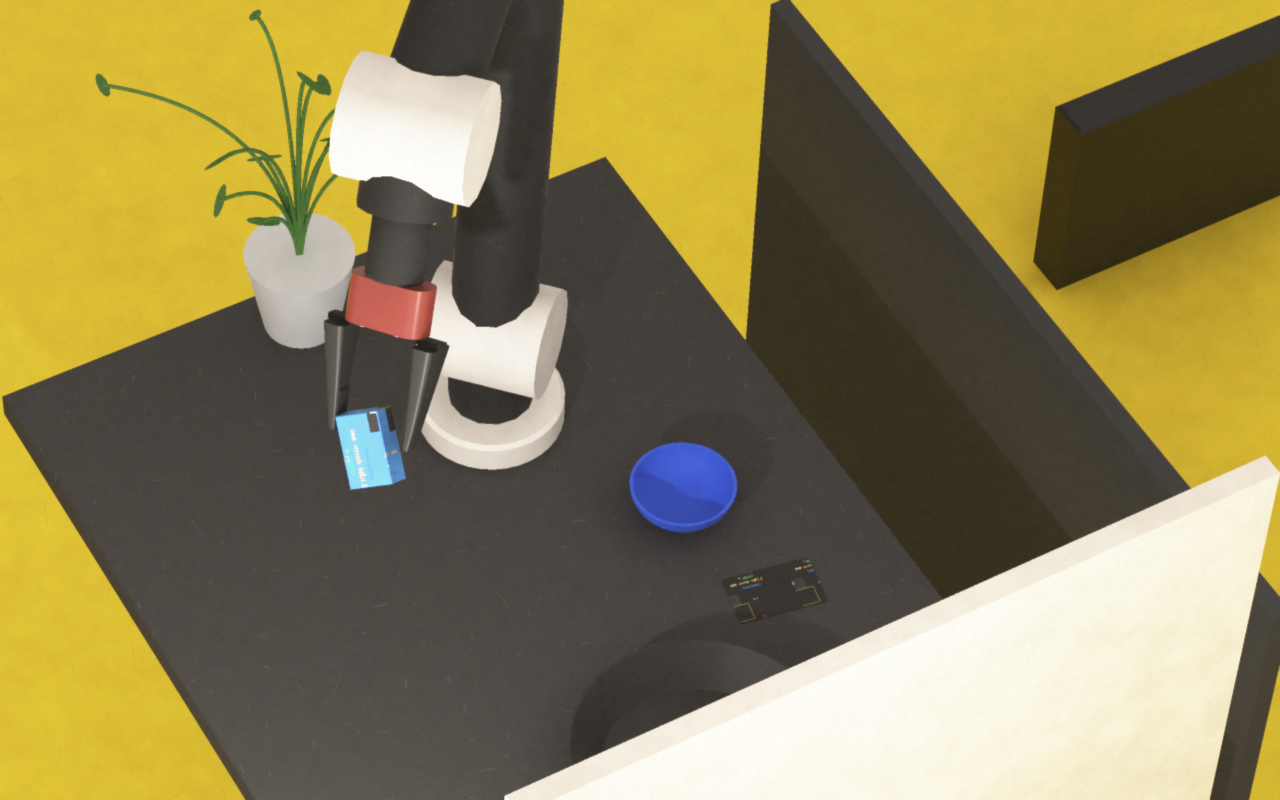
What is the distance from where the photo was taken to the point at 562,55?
5.76 m

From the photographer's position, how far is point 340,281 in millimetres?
4398

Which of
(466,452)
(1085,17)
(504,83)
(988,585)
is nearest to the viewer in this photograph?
(988,585)

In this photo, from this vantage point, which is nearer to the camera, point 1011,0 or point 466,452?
point 466,452

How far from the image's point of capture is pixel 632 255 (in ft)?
14.95

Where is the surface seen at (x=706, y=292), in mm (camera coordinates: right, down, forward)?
(65, -105, 4530)

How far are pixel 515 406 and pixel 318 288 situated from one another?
21.9 cm

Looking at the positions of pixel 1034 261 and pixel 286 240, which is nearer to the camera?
pixel 286 240

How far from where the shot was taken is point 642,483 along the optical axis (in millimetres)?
4355

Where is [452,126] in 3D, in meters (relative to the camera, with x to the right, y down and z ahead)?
(-0.153, -0.223, 3.800)

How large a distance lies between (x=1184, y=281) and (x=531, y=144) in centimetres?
159.7

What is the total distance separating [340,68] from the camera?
5737mm

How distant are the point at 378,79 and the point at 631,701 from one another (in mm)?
686

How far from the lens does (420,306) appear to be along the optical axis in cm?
387.6

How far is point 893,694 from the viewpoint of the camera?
3564 millimetres

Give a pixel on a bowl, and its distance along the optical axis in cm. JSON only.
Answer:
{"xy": [683, 487], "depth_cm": 436.7}

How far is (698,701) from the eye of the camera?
4.21 meters

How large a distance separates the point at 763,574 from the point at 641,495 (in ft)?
0.46
